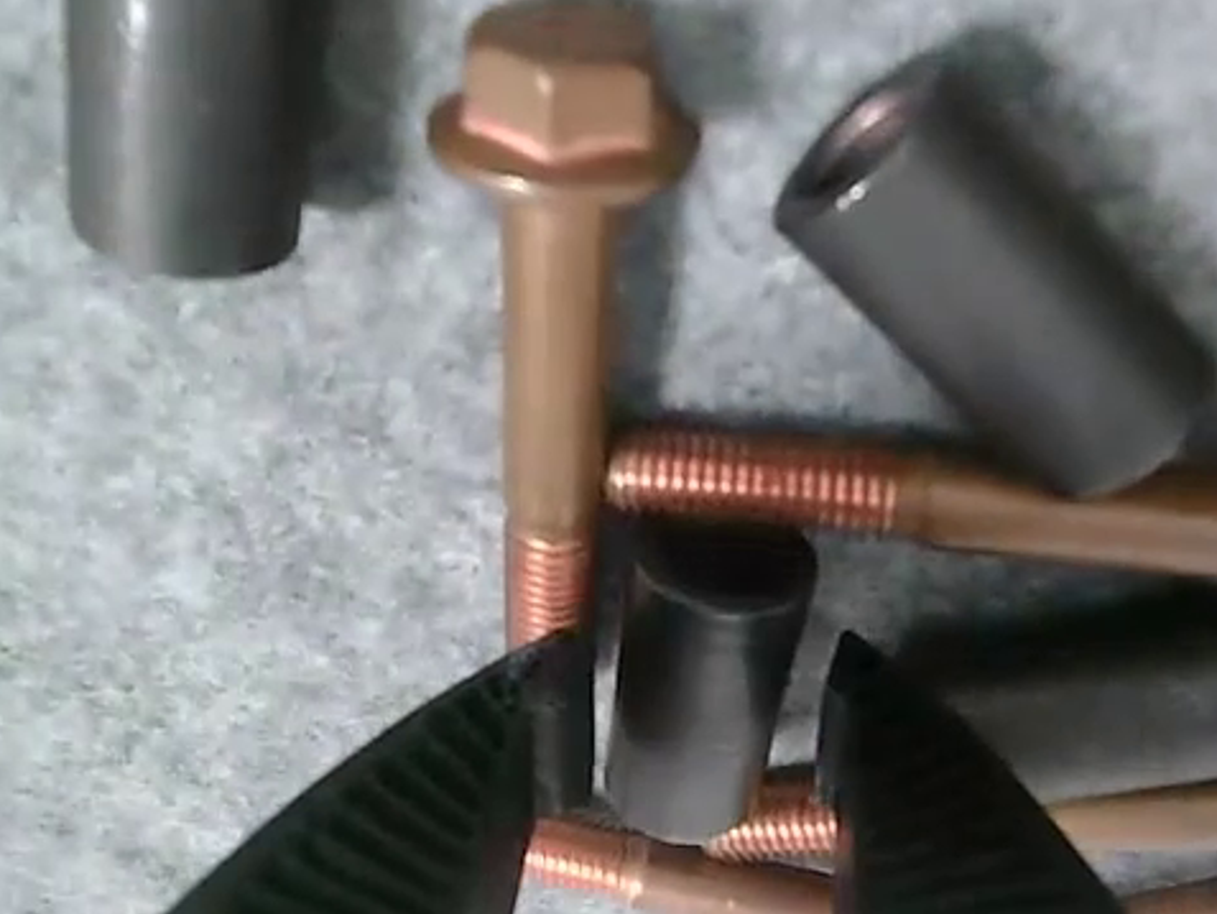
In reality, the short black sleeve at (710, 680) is seventeen millimetres wide.
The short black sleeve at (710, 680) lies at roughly one hundred seven millimetres from the camera.
